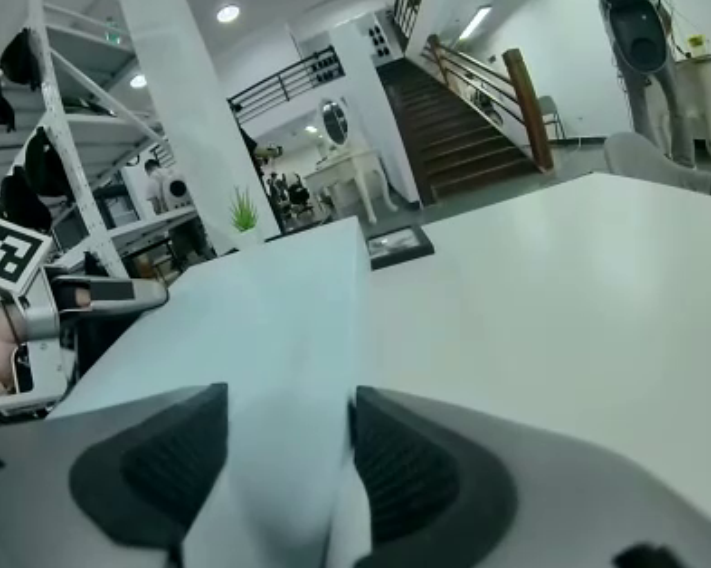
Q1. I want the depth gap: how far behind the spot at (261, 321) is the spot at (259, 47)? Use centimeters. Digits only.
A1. 445.8

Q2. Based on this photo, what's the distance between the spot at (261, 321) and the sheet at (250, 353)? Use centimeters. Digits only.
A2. 2.2

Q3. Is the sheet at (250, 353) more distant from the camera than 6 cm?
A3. yes

